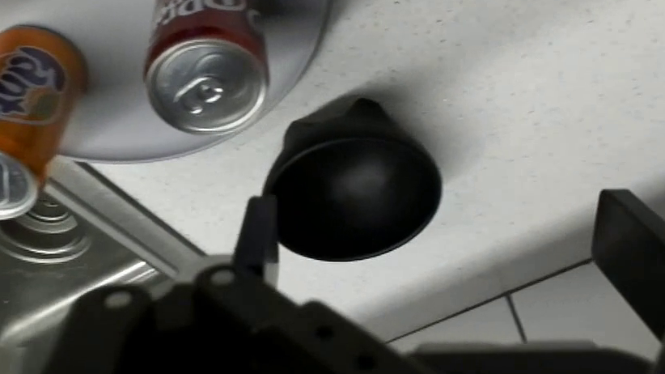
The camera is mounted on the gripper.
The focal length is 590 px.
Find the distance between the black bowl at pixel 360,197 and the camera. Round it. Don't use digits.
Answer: Forty-five centimetres
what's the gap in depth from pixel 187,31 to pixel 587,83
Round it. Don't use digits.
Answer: Seventeen centimetres
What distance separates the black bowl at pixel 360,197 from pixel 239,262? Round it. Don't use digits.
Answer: Thirty-three centimetres
